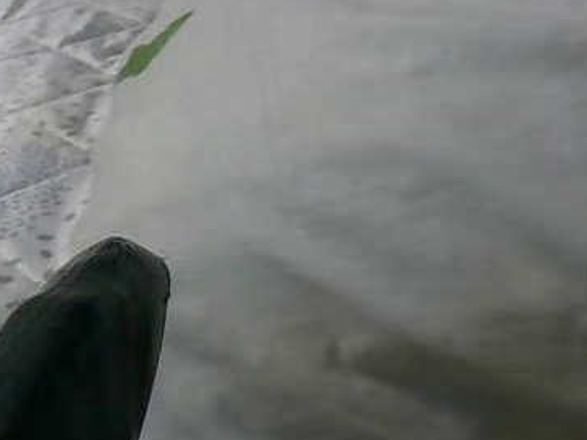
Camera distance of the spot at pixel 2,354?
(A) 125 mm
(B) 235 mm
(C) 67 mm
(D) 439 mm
(C) 67 mm
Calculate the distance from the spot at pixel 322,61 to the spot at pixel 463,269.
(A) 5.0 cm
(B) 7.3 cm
(B) 7.3 cm
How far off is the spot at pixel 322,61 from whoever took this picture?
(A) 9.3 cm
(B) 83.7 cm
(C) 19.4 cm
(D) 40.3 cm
(C) 19.4 cm
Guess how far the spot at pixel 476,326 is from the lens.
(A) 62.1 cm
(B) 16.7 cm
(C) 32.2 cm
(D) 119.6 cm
(B) 16.7 cm
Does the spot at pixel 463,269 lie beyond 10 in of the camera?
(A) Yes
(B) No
(B) No
